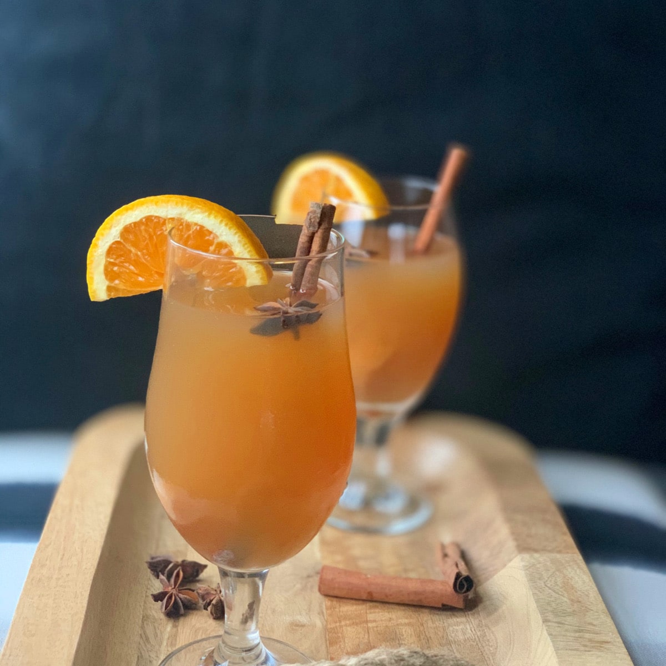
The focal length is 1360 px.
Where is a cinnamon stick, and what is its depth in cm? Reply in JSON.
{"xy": [387, 589], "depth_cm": 61.7}
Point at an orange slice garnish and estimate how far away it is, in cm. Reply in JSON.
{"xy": [146, 246], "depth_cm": 54.9}
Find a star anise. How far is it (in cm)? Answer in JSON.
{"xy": [285, 316], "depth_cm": 52.6}
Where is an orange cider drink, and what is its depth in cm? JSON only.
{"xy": [394, 339], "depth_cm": 69.1}
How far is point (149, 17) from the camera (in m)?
0.858
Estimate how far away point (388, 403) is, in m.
0.716
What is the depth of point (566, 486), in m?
0.808
